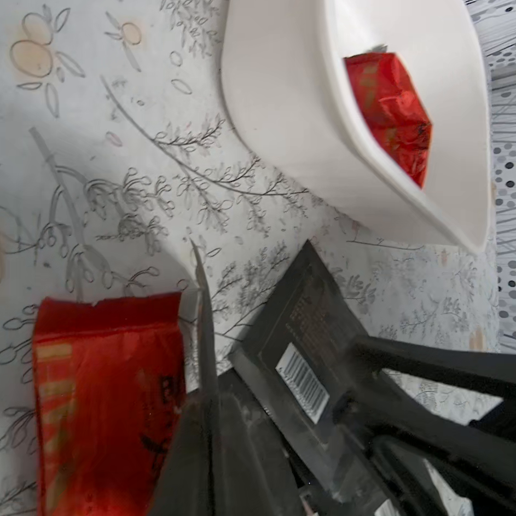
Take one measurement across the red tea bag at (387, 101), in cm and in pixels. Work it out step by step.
True size ~ 7.4 cm
Edge pixels: (365, 53), (425, 179)
Size in the image = sqrt((425 - 365)**2 + (179 - 53)**2) = 140 px
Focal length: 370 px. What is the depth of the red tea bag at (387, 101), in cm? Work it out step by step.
Depth = focal length * true size / size in the image = 370 * 7.4 / 140 = 19.6 cm
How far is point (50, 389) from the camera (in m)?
0.103
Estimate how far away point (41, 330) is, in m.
0.107
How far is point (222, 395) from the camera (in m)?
0.093
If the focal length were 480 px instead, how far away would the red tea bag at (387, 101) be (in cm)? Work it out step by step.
Depth = focal length * true size / size in the image = 480 * 7.4 / 140 = 25.4 cm
